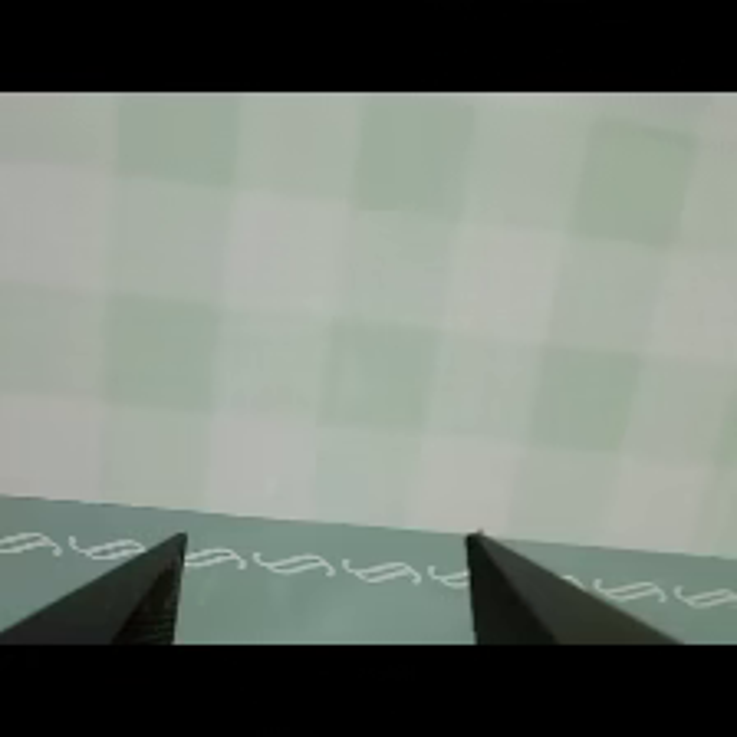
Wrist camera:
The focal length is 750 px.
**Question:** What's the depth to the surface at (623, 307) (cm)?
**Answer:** ~29 centimetres

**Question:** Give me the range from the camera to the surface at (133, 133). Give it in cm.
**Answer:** ~25 centimetres

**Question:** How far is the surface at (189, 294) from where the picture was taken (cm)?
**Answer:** ~27 centimetres

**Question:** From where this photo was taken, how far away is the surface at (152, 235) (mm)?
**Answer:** ~262 millimetres

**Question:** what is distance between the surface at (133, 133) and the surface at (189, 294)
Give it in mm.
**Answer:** ~56 millimetres

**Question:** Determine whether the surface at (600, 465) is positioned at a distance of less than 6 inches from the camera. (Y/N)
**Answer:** N

